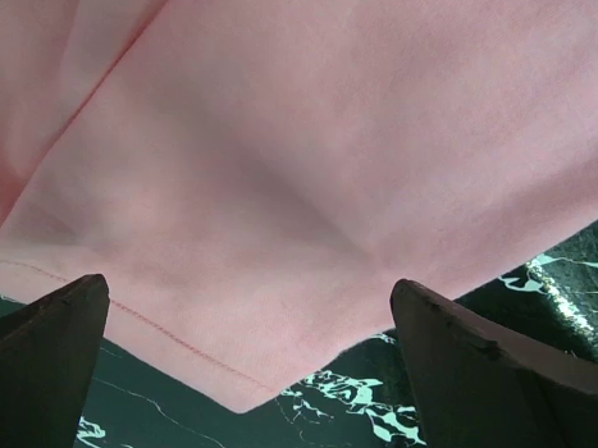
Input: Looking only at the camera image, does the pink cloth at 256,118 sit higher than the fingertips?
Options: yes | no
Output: yes
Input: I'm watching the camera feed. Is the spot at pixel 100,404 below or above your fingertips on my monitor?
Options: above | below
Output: below
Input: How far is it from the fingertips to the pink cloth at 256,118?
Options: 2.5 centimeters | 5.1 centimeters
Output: 5.1 centimeters
